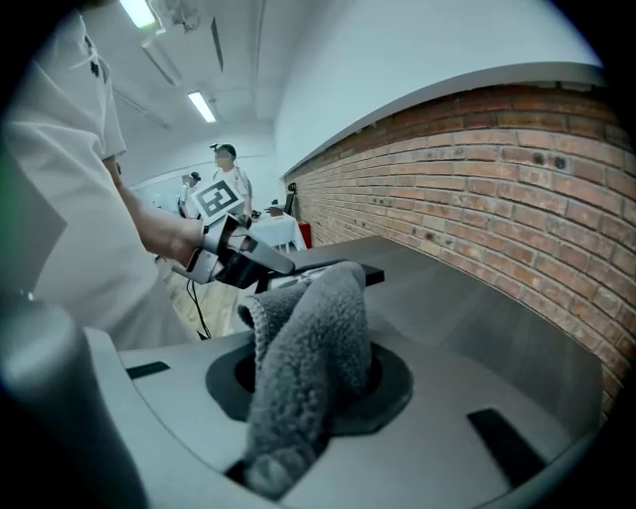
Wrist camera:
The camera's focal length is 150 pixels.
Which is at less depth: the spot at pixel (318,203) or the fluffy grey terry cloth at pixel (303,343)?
the fluffy grey terry cloth at pixel (303,343)
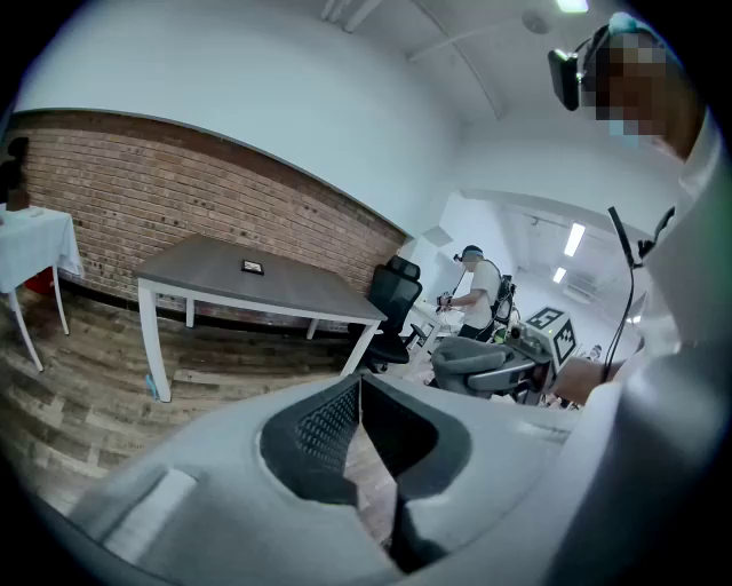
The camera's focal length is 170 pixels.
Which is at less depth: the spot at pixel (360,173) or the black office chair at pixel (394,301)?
the spot at pixel (360,173)
